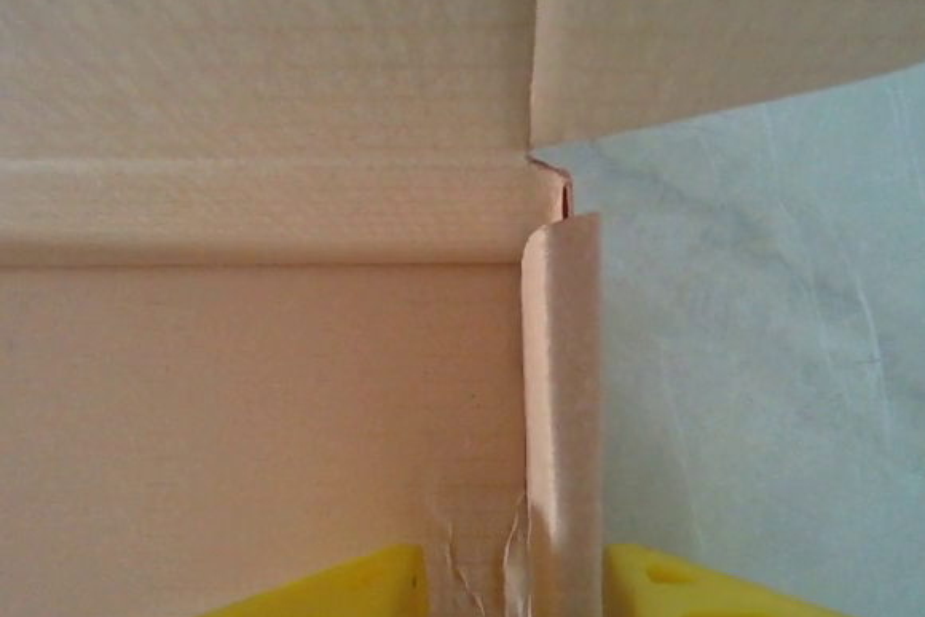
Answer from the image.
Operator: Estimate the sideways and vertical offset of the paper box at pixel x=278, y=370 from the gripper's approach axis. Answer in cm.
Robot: left: 3.9 cm, then up: 2.2 cm
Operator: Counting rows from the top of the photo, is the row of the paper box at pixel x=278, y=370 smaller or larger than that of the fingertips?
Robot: smaller
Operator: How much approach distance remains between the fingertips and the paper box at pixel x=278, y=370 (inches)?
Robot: 0.9 in
